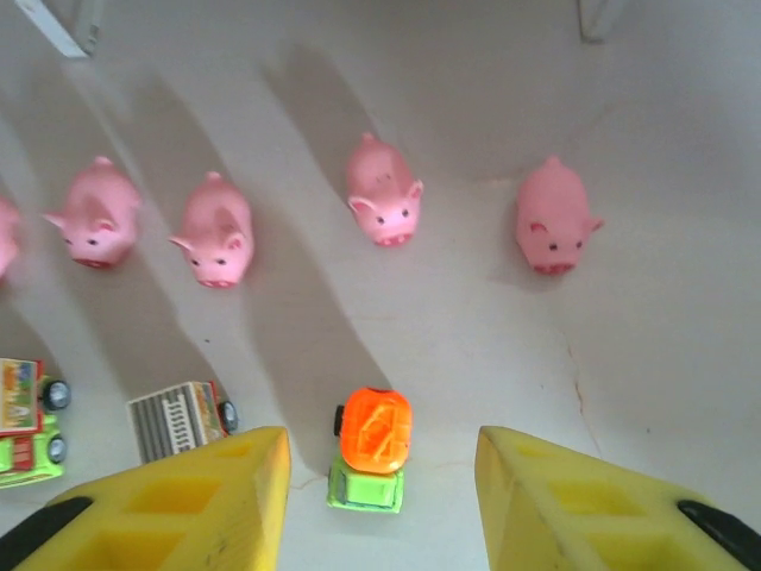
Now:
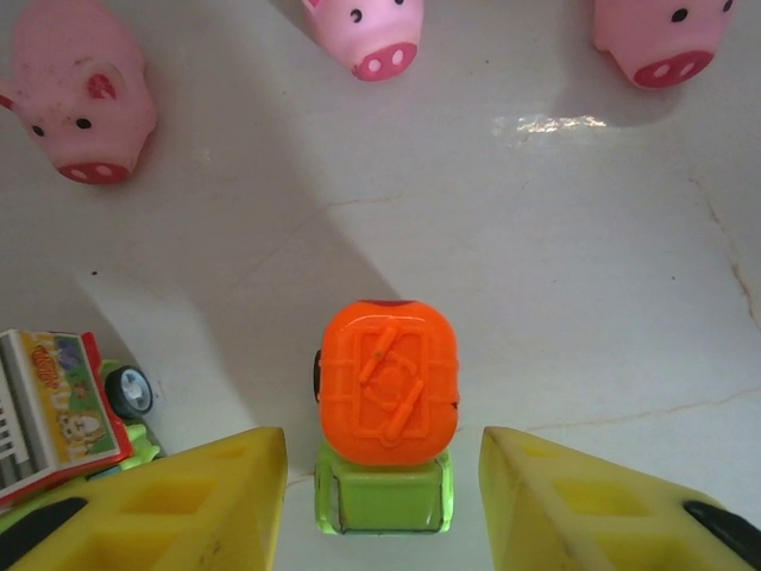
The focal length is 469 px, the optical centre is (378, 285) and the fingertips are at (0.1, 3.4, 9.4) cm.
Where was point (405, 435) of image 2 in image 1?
[381, 458]
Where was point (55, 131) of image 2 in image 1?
[205, 264]
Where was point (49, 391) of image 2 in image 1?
[203, 415]
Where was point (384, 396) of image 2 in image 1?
[373, 438]
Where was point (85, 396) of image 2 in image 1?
[213, 418]
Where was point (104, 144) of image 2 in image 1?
[228, 272]
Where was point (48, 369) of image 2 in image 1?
[201, 403]
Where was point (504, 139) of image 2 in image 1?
[458, 291]
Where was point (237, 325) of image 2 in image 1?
[290, 383]
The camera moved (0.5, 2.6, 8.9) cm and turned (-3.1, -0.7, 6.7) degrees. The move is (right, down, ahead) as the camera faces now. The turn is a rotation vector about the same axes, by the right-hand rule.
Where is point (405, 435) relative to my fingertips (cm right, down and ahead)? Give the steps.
In image 1: (381, 458)
Lens distortion: small
With the camera's turn undone = (381, 458) rotated by (3.1, 0.7, -6.7) degrees = (405, 428)
Shift in y = 428 - 435 = -7 px, too small to triangulate
Depth ≈ 7.8 cm
Right of the camera = (x - centre x) × depth / focal length = (405 - 378) × 7.8 / 469 = 0.4 cm
Down from the camera = (y - centre y) × depth / focal length = (435 - 285) × 7.8 / 469 = 2.5 cm
From the fingertips = (right, down, depth) - fingertips = (0.4, 2.5, 7.8) - (0.1, 3.4, 9.4) = (0.3, -0.9, -1.6) cm
Would closing now pinch that exact spot? maybe
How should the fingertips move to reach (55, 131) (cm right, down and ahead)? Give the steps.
In image 1: (205, 264)
Lens distortion: small
With the camera's turn undone = (205, 264) rotated by (3.1, 0.7, -6.7) degrees = (208, 259)
Shift in x = 208 - 55 = 153 px
Pixels from centre = 208 - 378 = -170 px
Depth = (focal length × move right - pixels from centre × move ahead) / shift = (469 × 0.5 - (-170) × 8.9) / 153 = (234.5 - (-1513)) / 153 = 1747.5 / 153 = 11.4 cm
Right of the camera ≈ -8.0 cm
Down from the camera ≈ -3.8 cm
From the fingertips = (right, down, depth) - fingertips = (-8.0, -3.8, 11.4) - (0.1, 3.4, 9.4) = (-8.1, -7.2, 2.0) cm
Would closing now pinch that exact spot? no
